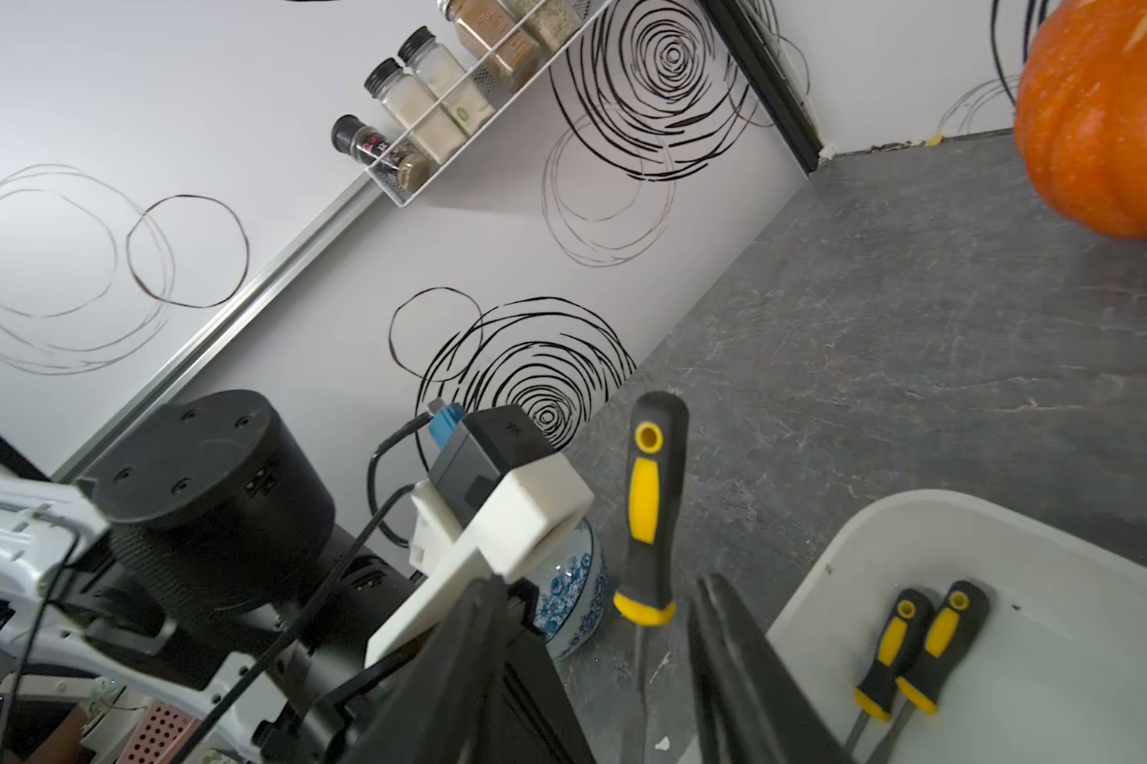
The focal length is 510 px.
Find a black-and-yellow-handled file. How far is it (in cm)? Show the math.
Position in the image: (657, 416)
Endpoints: (642, 626), (660, 391)
Apparent span = sqrt((660 - 642)^2 + (626 - 391)^2) = 236 px
Actual span ≈ 6.3 cm
Distance from the camera = focal length * actual span / apparent span = 510 * 6.3 / 236 = 13.6 cm
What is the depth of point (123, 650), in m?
0.205
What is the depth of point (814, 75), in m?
0.699
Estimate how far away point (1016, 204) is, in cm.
42.9
